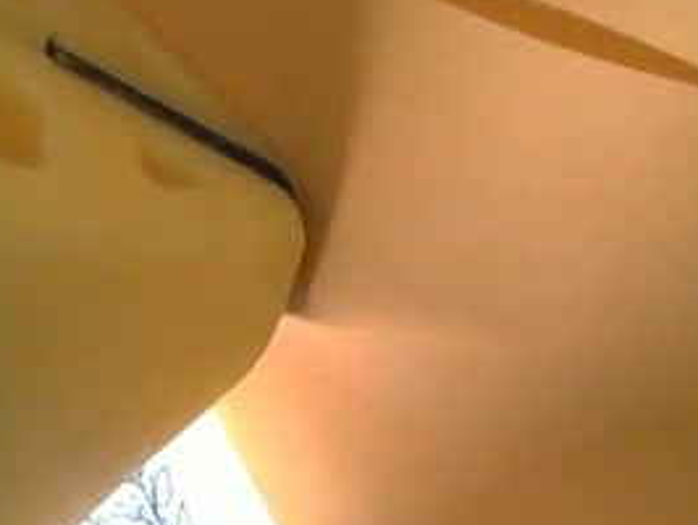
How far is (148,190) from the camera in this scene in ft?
0.20

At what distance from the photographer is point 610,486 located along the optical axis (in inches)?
2.80

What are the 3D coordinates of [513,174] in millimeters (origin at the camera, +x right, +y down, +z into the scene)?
(11, -6, 69)

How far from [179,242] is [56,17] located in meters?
0.02

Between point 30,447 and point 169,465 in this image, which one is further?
point 169,465

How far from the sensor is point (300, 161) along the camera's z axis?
7.7 centimetres

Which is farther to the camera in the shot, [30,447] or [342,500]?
[342,500]

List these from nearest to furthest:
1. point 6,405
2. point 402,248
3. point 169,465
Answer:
point 6,405 < point 402,248 < point 169,465

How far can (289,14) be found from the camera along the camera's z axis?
0.07 m

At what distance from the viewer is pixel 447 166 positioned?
0.233ft

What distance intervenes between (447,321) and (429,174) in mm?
11

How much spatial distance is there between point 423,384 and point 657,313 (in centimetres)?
1.9

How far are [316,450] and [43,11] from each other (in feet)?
0.13

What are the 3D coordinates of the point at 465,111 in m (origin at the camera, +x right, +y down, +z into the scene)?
(0.008, -0.010, 0.069)

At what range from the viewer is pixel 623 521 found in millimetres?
71

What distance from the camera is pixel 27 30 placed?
0.07 meters

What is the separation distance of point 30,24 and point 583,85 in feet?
0.12

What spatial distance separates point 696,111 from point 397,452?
0.03m

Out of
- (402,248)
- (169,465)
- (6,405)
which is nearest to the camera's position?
(6,405)

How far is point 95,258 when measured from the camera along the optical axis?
0.174 ft

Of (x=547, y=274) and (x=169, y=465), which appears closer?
(x=547, y=274)

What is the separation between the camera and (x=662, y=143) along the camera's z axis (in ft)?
0.21

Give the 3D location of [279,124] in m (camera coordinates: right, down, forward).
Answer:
(-0.005, -0.010, 0.077)
